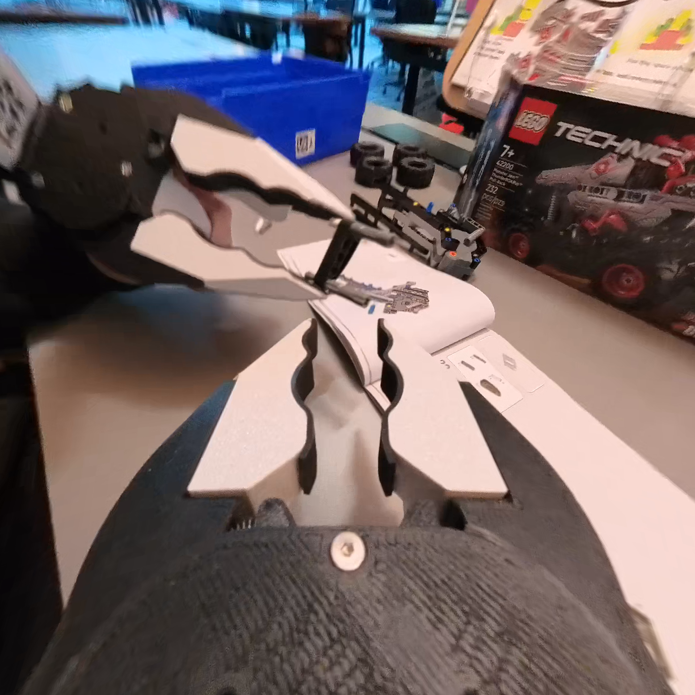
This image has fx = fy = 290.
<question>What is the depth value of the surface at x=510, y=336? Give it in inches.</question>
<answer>9.9</answer>
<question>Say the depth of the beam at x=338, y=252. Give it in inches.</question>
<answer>6.1</answer>
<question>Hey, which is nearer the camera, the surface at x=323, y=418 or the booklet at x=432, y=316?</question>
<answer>surface at x=323, y=418</answer>
